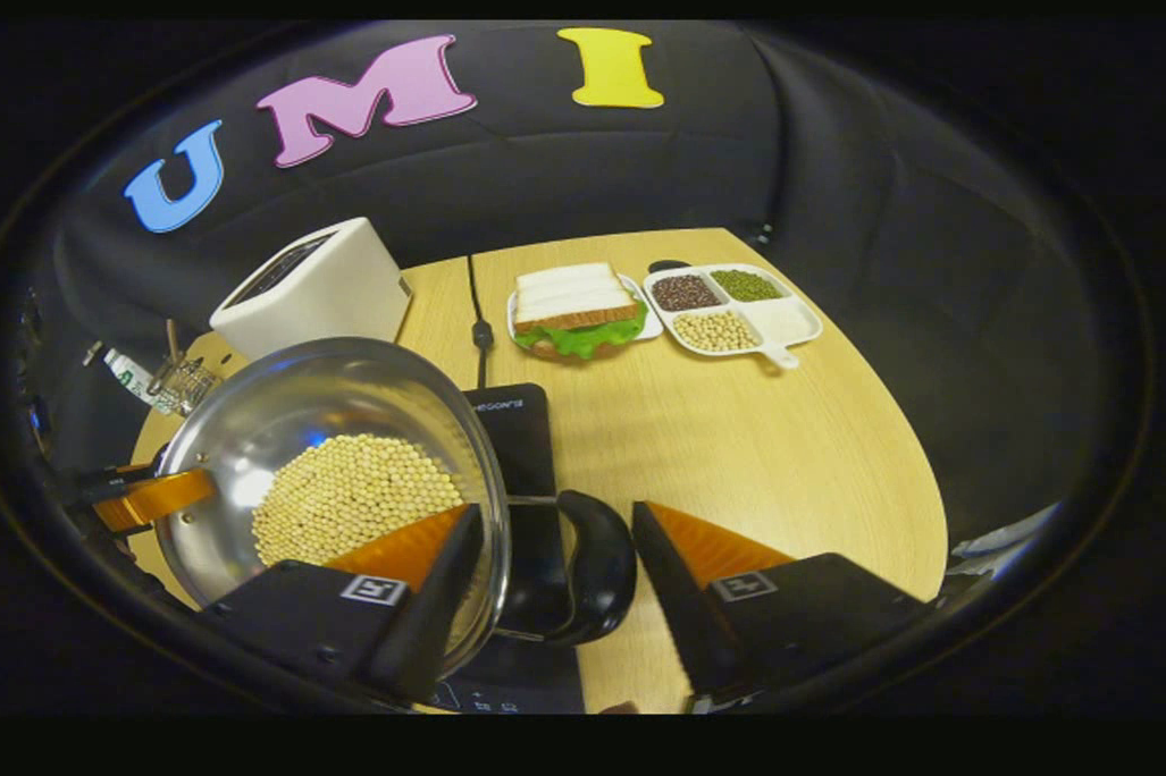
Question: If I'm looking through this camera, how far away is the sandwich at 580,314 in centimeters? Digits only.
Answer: 26.5

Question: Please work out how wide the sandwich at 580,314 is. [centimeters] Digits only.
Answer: 10.9

